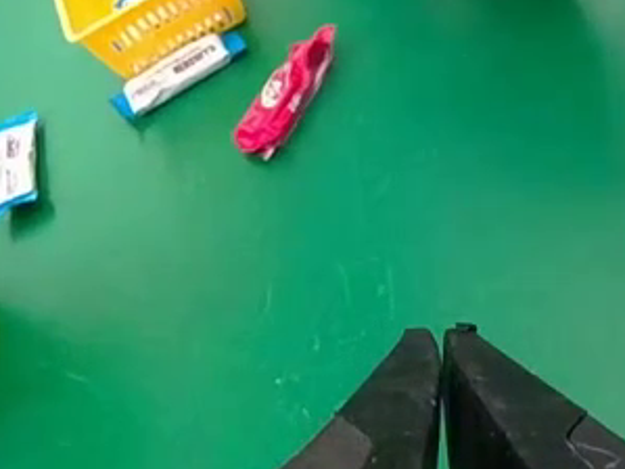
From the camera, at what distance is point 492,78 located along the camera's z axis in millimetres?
356

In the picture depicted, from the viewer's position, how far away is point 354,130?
14.67 inches

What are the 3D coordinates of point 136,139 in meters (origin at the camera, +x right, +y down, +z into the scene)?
(-0.109, -0.060, 0.440)

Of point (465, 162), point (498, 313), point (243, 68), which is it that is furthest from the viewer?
point (243, 68)

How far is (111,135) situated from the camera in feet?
1.484

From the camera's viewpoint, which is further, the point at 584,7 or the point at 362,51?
the point at 362,51

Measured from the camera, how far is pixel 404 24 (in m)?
0.407

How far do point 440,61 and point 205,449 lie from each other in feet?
0.781

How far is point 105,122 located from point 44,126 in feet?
0.172

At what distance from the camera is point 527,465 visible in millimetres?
61

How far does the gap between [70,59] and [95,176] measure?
13.9 centimetres

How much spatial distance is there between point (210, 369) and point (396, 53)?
208 millimetres

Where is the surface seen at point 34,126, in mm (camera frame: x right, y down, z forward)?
(-186, -72, 475)

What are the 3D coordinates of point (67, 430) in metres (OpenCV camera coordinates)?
(-0.116, 0.094, 0.335)

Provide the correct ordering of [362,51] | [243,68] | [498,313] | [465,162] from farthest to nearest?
[243,68], [362,51], [465,162], [498,313]

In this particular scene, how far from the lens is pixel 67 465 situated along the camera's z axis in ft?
1.060

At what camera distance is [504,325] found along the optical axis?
278 mm

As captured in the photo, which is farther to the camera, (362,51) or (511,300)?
(362,51)

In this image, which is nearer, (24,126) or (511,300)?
(511,300)

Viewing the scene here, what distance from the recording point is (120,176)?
0.425 meters

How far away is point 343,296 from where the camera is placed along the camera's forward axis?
0.316m

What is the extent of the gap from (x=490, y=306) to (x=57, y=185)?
0.291m

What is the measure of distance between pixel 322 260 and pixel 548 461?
271 mm
